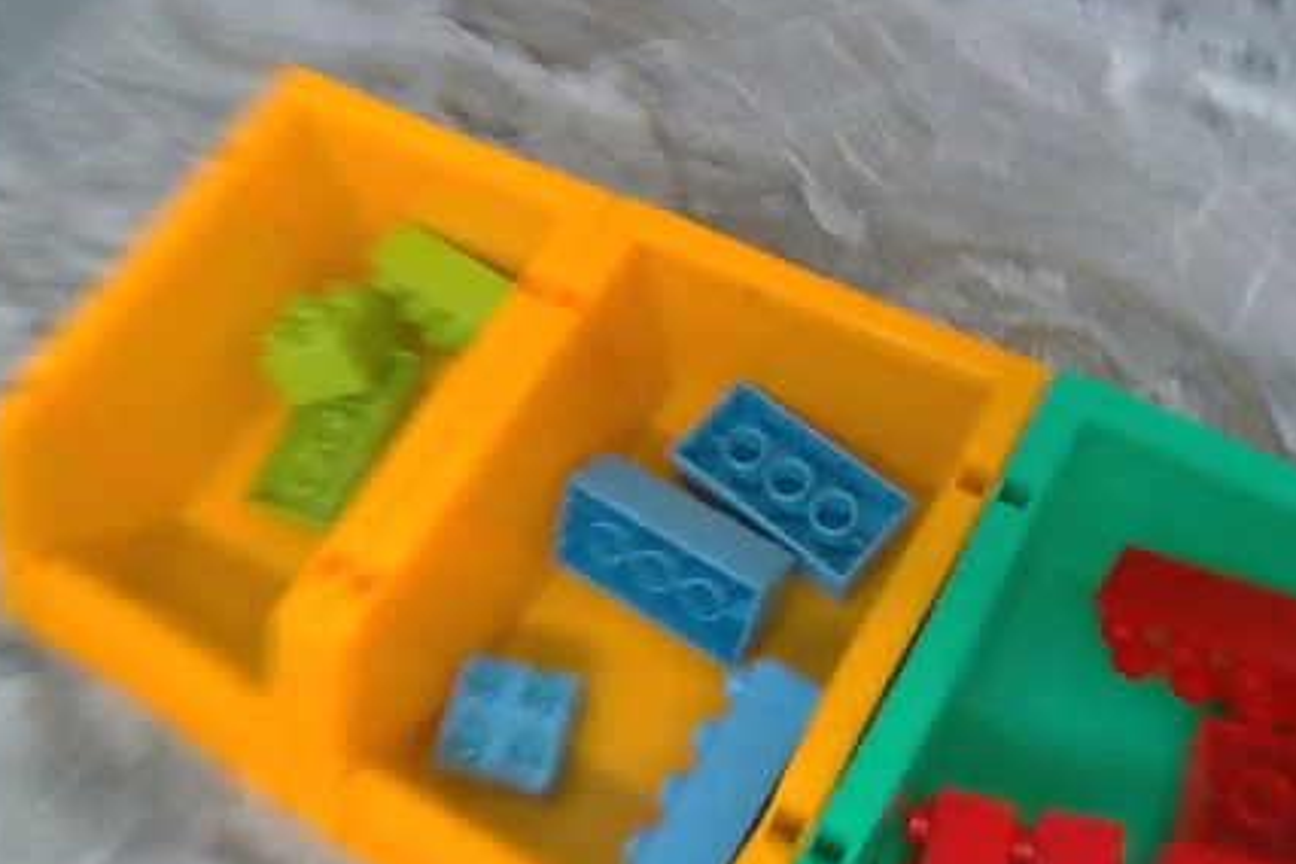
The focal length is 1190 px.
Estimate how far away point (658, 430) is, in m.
0.37
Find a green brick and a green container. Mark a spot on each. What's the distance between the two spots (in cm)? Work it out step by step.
Green brick: at (439, 287), depth ≈ 36.7 cm
Green container: at (1008, 701), depth ≈ 31.7 cm
Difference in the image plane ≈ 20.0 cm
Depth difference = 36.7 − 31.7 = 5.0 cm
Total distance = √(difference in the image plane² + depth difference²) = √(20.0² + 5.0²) = 20.6 cm
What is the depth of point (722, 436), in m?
0.34
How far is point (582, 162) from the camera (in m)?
0.42
